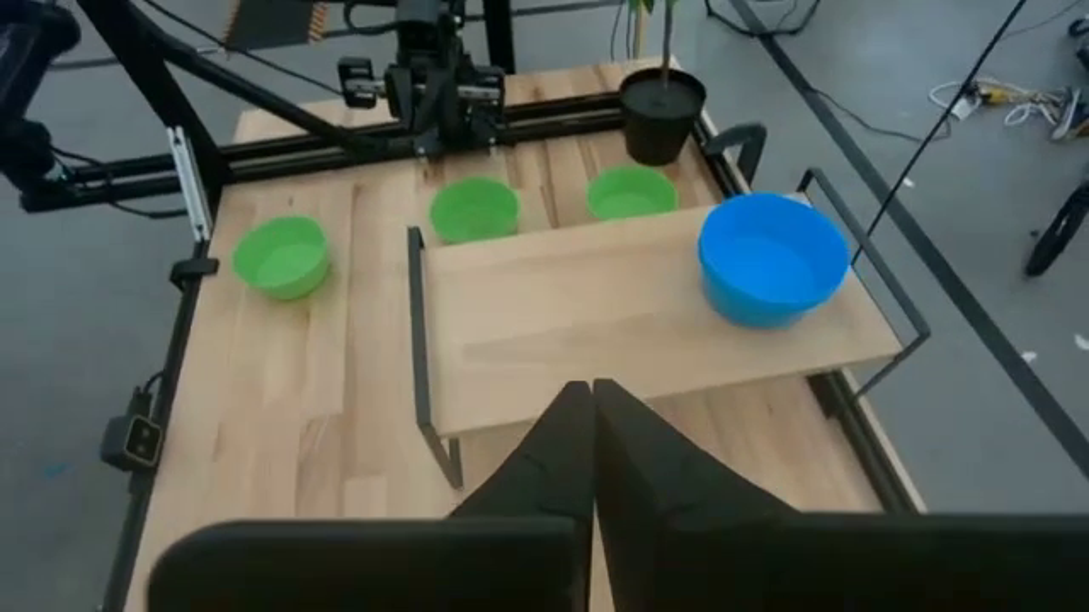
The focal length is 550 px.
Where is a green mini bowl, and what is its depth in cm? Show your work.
Pixel: (473, 206)
Edges: (430, 216), (517, 202)
Size in pixels = √((517 − 430)² + (216 − 202)²) = 88 px
Real size ≈ 11.6 cm
Depth = focal length × real size / size in pixels = 550 × 11.6 / 88 = 72.5 cm
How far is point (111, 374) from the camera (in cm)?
163.0
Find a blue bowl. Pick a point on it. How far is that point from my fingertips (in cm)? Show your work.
Where the fingertips would meet: pixel (593, 404), depth ≈ 10.9 cm
Blue bowl: pixel (773, 249), depth ≈ 50.4 cm
Ahead = object depth − fingertip depth = 50.4 − 10.9 = 39.5 cm
Right of the fingertips ≈ 20.3 cm
Down from the fingertips ≈ -7.5 cm
Distance = √(ahead² + right² + down²) = √(39.5² + 20.3² + (-7.5)²) = 45.0 cm
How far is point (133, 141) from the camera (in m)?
2.217
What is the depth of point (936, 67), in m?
2.292
